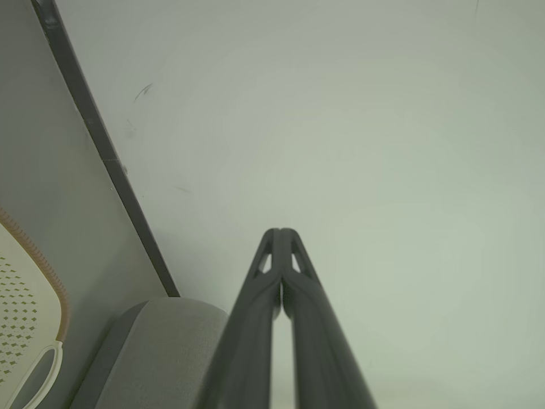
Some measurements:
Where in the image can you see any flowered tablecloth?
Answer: no flowered tablecloth in view
